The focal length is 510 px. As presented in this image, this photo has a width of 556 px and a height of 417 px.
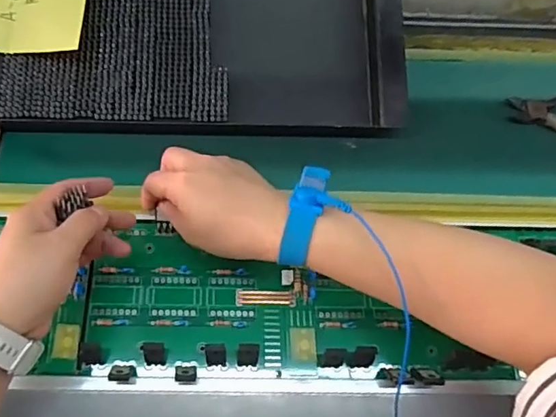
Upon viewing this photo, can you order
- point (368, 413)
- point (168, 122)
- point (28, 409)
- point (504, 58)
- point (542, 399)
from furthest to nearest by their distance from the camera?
point (504, 58), point (168, 122), point (368, 413), point (28, 409), point (542, 399)

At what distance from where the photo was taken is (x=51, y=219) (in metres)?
0.328

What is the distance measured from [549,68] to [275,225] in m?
0.348

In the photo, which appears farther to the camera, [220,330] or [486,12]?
[486,12]

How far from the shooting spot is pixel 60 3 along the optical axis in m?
0.416

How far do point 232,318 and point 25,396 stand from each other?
0.159m

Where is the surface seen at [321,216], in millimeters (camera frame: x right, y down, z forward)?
(28, 5, 342)

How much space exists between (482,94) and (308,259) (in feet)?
1.036

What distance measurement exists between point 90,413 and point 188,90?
268 millimetres

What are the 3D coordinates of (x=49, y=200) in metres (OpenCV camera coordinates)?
(-0.156, -0.006, 0.336)

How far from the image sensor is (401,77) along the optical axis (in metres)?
0.464

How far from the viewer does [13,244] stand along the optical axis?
308 mm

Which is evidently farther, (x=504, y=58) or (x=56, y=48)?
(x=504, y=58)

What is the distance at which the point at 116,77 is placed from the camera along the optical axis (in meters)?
0.430

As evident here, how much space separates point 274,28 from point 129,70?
0.142 m

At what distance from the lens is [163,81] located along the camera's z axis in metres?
0.437

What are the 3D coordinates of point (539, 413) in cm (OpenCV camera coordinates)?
(14.5, 11.4, 30.5)

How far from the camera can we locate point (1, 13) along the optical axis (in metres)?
0.419

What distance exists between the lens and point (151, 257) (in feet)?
1.366

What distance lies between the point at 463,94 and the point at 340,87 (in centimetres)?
15.1

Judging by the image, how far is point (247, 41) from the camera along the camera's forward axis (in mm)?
466

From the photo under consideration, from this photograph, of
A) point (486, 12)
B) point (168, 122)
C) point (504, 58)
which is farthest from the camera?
point (486, 12)
